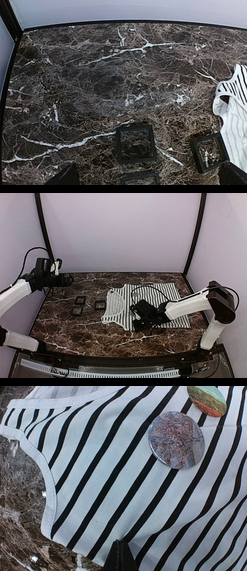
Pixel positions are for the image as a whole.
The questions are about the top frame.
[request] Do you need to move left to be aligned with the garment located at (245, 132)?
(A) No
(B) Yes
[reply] (A) No
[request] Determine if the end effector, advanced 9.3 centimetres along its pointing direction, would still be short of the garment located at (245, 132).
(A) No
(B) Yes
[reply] (B) Yes
